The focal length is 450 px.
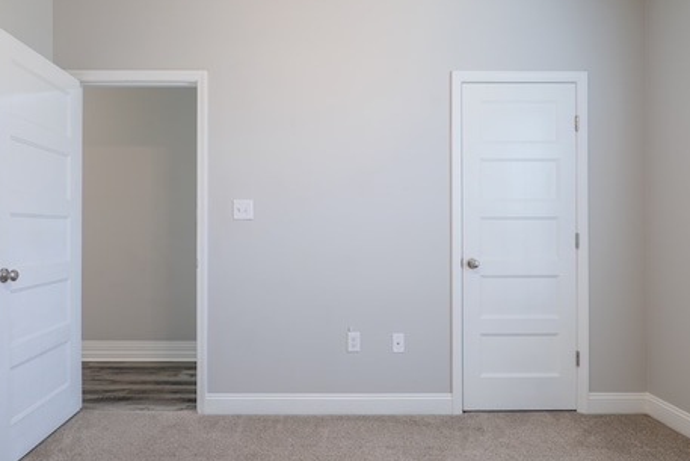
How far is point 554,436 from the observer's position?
248cm

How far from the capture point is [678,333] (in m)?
2.60

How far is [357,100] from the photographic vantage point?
2.75 m

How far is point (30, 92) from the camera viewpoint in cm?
216

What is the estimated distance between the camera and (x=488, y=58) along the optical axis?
2781mm

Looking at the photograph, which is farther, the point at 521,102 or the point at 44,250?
the point at 521,102

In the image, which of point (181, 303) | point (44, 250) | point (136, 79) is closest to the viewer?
point (44, 250)

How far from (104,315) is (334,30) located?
10.2 ft

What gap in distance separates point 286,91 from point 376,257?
1.16m

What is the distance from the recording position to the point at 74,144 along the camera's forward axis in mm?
2601

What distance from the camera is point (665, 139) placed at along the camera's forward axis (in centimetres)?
269

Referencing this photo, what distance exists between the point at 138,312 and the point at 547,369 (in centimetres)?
329

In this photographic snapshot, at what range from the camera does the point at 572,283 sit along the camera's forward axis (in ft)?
9.23

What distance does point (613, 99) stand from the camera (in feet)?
9.28

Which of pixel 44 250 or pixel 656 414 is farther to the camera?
pixel 656 414

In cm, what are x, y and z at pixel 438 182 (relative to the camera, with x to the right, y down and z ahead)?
(57, -30, 277)

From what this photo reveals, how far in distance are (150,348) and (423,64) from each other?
10.6ft

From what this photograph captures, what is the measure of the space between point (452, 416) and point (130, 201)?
316 centimetres

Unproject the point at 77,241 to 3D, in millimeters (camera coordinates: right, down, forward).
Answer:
(-1611, 63, 2615)

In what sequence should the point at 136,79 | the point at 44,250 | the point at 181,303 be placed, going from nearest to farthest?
1. the point at 44,250
2. the point at 136,79
3. the point at 181,303

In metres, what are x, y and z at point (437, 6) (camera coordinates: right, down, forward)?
(0.56, -1.37, 2.76)

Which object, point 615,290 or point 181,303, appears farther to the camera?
point 181,303

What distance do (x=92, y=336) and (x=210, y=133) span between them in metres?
2.41
